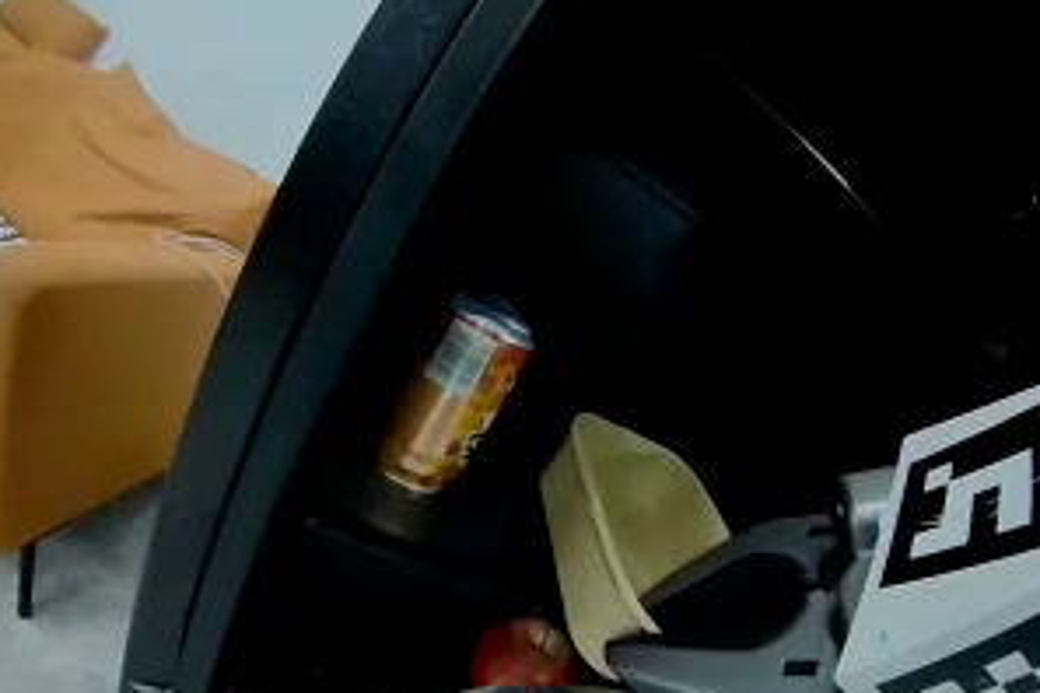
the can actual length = 4.6 in
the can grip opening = 1.9 in
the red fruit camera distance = 13.9 in
